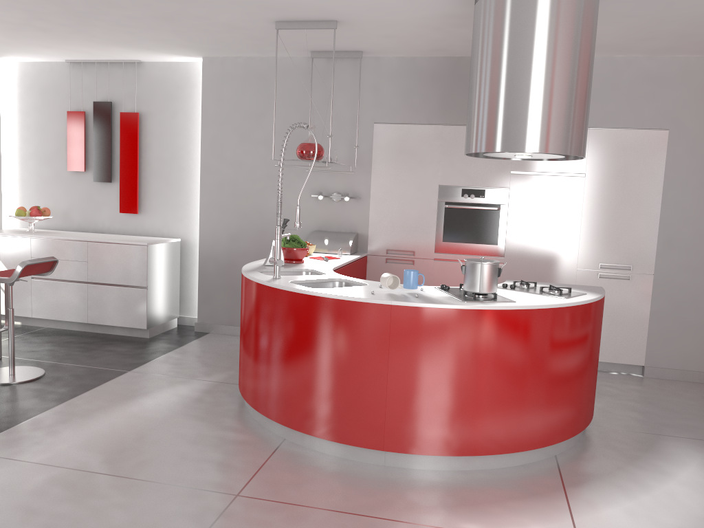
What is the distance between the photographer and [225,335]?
19.2 ft

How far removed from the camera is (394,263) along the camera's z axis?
215 inches

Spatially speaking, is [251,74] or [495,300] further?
[251,74]

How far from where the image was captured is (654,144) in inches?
193

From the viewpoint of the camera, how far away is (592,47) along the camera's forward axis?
3138 millimetres

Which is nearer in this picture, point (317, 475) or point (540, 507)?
point (540, 507)

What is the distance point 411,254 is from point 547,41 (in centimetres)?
266

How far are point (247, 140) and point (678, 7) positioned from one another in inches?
140

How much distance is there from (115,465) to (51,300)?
126 inches

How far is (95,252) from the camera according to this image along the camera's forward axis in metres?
5.57

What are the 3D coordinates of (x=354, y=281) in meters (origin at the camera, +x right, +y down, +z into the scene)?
(0.01, 0.11, 3.69)

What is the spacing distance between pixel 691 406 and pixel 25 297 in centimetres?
575

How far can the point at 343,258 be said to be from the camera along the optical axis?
195 inches

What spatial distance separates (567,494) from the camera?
9.73ft

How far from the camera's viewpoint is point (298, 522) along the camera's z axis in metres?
2.60

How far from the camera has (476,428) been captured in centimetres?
312

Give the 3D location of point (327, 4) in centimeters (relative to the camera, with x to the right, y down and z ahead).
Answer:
(-16, -167, 391)

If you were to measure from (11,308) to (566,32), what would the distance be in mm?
3956

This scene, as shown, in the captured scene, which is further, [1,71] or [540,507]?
[1,71]

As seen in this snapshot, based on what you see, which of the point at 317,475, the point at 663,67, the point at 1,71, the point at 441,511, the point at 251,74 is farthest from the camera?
the point at 1,71

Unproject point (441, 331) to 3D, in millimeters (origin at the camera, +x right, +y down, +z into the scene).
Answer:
(444, 334, 3040)

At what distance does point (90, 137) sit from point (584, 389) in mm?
5242

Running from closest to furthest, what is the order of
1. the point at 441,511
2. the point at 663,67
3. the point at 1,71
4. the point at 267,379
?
the point at 441,511
the point at 267,379
the point at 663,67
the point at 1,71
